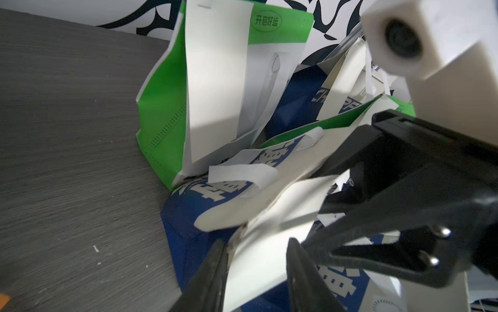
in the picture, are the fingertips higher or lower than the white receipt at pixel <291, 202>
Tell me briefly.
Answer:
In the picture, the fingertips appear lower than the white receipt at pixel <291, 202>.
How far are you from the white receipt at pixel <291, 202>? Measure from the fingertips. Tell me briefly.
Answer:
approx 3.8 cm
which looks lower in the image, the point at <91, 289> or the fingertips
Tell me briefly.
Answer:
The point at <91, 289> is lower in the image.
